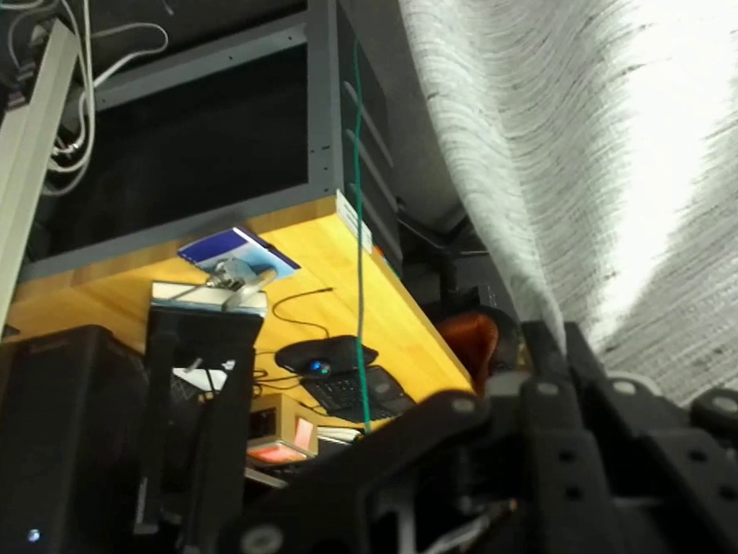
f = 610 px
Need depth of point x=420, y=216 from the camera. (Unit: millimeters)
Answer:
2444mm.
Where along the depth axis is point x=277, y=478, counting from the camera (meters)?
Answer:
2.033m.
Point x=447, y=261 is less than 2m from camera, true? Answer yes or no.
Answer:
No.
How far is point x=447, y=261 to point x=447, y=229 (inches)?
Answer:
5.3in.
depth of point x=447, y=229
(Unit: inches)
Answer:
99.0in.
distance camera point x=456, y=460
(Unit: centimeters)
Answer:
11.7cm.
